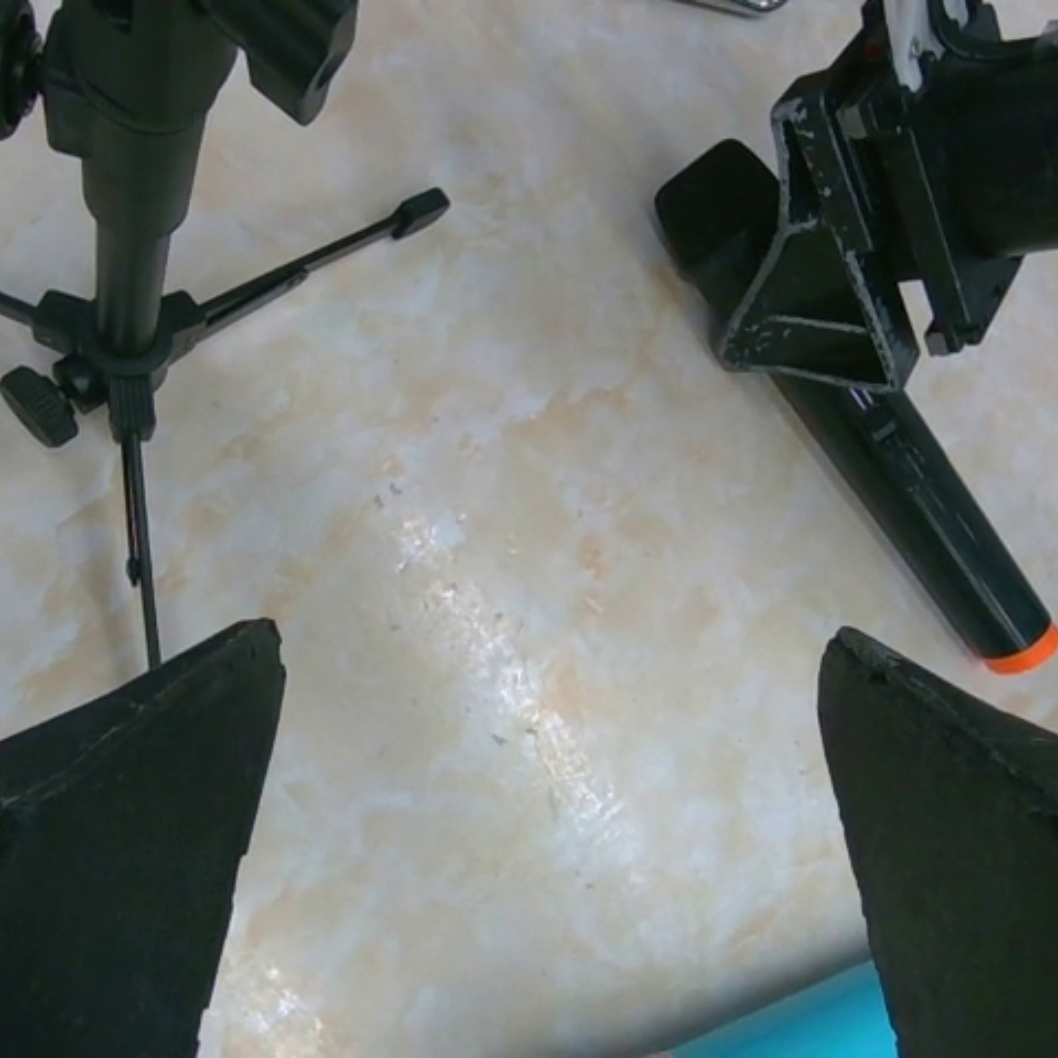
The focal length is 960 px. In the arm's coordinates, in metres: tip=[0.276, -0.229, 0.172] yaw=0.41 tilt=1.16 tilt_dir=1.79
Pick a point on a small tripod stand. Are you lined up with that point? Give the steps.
Small tripod stand: pixel (131, 67)
Going straight down, the gripper lands at: (331, 708)
Offset right in the picture ≈ -0.067 m
Offset up in the picture ≈ 0.074 m
Picture right, in the arm's axes = (cos(yaw), sin(yaw)) = (cos(0.41), sin(0.41)) = (0.917, 0.399)
Picture up, in the arm's axes = (-sin(yaw), cos(yaw)) = (-0.399, 0.917)
Move = offset right × picture right + offset up × picture up = -0.067 × (0.917, 0.399) + 0.074 × (-0.399, 0.917) = (-0.091, 0.041) m
New position = tip + move = (0.276, -0.229) + (-0.091, 0.041) = (0.185, -0.188) m
Length of the move = √((-0.091)² + 0.041²) = 0.100 m
Lined up (within 0.02 m)? 0.100 ≥ 0.02, so no
